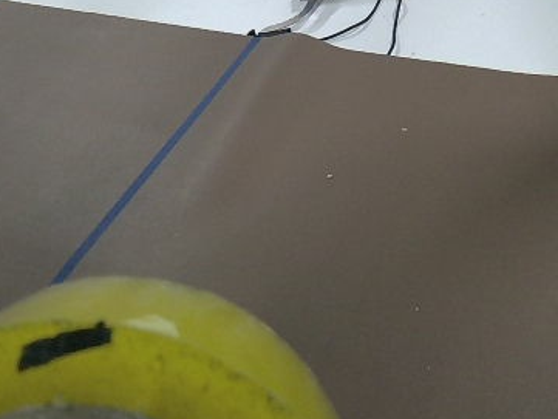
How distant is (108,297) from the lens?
14.4cm

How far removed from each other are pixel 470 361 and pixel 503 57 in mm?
466

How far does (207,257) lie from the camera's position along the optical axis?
0.554 m

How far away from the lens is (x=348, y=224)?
21.72 inches

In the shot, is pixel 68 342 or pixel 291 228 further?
pixel 291 228

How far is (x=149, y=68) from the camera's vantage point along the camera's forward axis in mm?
747

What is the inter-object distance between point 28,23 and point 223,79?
12.26 inches

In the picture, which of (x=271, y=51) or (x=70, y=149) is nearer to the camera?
(x=70, y=149)

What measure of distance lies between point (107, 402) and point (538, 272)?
1.359 feet

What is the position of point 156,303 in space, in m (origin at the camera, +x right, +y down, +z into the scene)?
(-0.025, 0.019, 0.144)

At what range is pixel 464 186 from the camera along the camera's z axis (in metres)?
0.556

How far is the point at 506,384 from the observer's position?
445 mm

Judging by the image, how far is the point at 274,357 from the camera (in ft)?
0.483

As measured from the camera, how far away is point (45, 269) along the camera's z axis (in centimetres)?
57.6

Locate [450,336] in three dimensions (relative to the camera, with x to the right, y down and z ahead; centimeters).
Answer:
(11.1, 8.2, 47.3)

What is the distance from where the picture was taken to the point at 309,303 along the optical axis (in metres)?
0.509

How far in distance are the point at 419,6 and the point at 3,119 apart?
531mm

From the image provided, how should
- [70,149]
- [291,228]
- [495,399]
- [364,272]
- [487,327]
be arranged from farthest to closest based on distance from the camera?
[70,149], [291,228], [364,272], [487,327], [495,399]

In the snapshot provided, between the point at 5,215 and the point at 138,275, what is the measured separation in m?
0.160

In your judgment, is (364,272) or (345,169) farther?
(345,169)

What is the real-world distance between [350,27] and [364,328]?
1.733ft

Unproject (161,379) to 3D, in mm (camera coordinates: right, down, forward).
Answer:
(-21, 30, 129)

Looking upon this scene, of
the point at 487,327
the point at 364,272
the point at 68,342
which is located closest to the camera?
the point at 68,342
